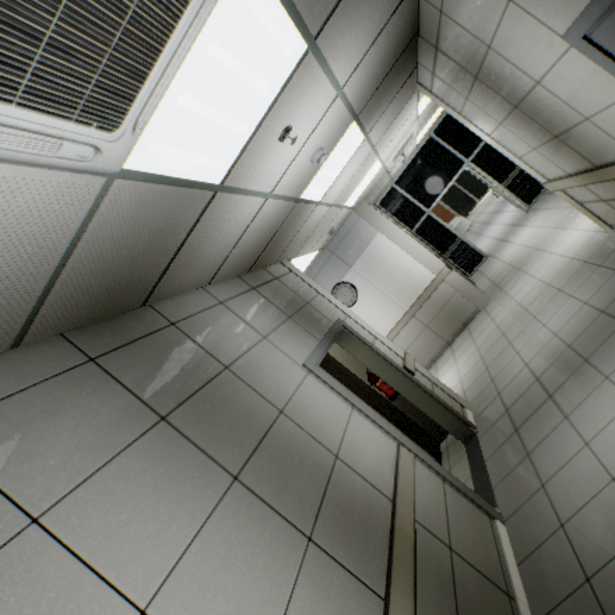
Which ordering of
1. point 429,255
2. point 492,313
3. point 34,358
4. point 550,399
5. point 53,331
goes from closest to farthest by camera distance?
point 34,358 → point 53,331 → point 550,399 → point 492,313 → point 429,255

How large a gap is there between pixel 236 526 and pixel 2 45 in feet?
6.48

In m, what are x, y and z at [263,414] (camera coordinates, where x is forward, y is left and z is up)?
(2.98, 0.28, -0.70)

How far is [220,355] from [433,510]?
1.94 meters

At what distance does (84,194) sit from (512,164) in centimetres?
1170

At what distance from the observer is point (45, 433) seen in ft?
6.27

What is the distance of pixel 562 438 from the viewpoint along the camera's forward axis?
152 inches

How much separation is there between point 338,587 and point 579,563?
1768mm

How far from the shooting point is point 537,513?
3.53m

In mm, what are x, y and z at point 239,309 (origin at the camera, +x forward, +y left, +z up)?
(4093, 606, -11)

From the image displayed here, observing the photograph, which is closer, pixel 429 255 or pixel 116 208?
pixel 116 208

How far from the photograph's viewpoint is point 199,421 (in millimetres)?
2543

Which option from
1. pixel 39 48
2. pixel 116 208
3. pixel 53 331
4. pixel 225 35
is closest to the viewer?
pixel 39 48

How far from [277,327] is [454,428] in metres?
2.70

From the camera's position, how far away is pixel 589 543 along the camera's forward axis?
2.91 metres

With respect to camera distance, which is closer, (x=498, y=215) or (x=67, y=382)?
(x=67, y=382)

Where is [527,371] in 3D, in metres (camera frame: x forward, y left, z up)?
(5.31, -2.67, -0.76)

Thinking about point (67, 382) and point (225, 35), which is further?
point (67, 382)

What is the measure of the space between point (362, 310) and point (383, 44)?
20.8ft

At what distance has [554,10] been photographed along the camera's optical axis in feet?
8.18

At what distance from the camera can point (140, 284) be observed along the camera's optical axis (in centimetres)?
282

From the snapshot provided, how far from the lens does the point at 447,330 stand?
914 cm

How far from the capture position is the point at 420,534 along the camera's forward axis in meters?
2.96
